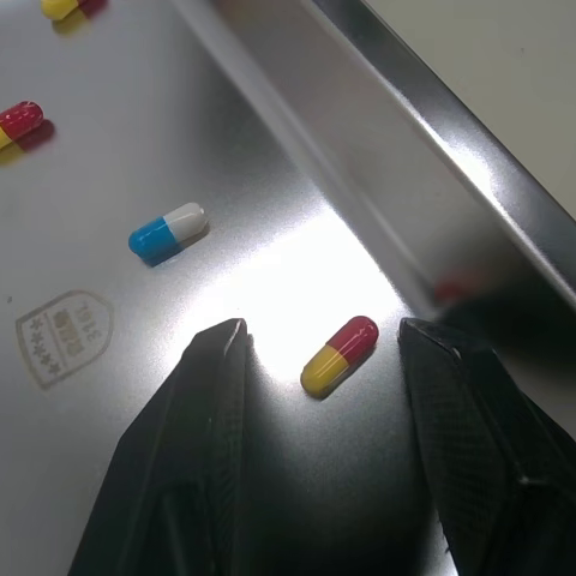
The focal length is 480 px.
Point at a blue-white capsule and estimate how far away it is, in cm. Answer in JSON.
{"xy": [159, 239], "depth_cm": 11.1}
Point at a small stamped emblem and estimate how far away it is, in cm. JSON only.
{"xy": [66, 333], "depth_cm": 11.2}
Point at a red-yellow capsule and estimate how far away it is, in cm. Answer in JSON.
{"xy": [348, 347], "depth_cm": 9.8}
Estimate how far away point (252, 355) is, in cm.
10.6
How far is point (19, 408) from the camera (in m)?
0.107
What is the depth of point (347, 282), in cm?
10.9
